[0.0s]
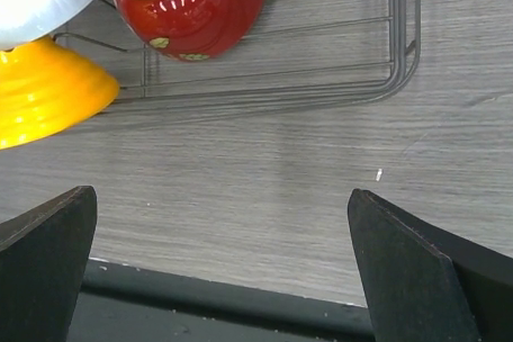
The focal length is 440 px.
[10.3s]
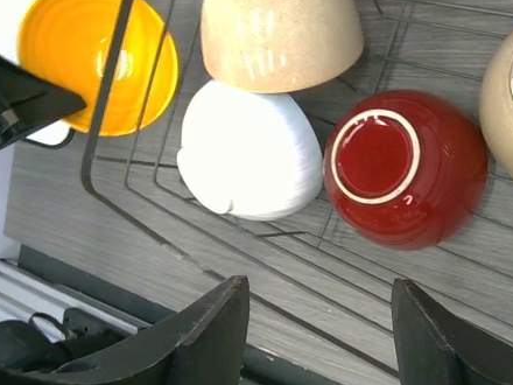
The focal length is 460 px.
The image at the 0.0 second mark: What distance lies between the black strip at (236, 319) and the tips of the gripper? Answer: 23.9cm
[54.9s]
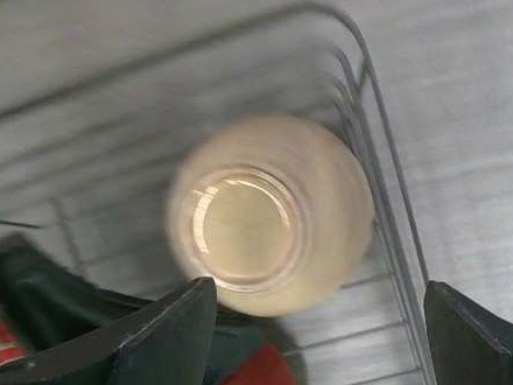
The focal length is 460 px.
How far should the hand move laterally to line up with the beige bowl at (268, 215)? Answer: Left 2.3cm
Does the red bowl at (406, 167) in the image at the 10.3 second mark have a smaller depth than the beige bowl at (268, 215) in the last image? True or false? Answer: False
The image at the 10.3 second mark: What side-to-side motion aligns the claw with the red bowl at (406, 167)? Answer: Right 5.0cm
